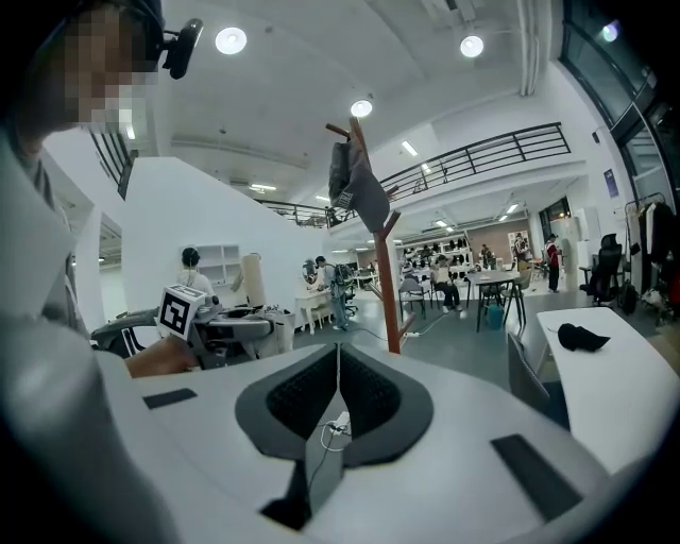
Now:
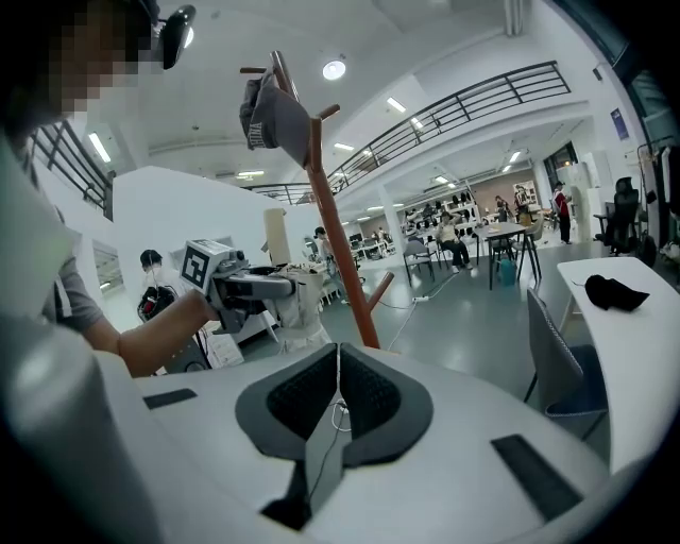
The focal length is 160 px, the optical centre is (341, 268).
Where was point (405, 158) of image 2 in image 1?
[411, 201]
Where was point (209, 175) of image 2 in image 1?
[224, 180]
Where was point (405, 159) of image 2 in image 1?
[411, 202]
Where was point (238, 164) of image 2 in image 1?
[253, 175]
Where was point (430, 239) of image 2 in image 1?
[425, 278]
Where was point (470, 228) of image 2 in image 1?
[463, 273]
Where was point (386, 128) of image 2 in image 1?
[397, 170]
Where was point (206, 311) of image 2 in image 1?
moved
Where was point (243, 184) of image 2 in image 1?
[255, 196]
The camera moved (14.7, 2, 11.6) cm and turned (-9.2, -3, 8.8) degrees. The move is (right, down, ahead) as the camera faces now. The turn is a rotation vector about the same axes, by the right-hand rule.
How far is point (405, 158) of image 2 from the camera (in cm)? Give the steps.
In image 1: (411, 201)
Lens distortion: too large to triangulate
Depth by eye ≈ 316.9 cm
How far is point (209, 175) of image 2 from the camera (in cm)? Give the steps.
In image 1: (224, 180)
Lens distortion: too large to triangulate
Depth by eye ≈ 505.9 cm
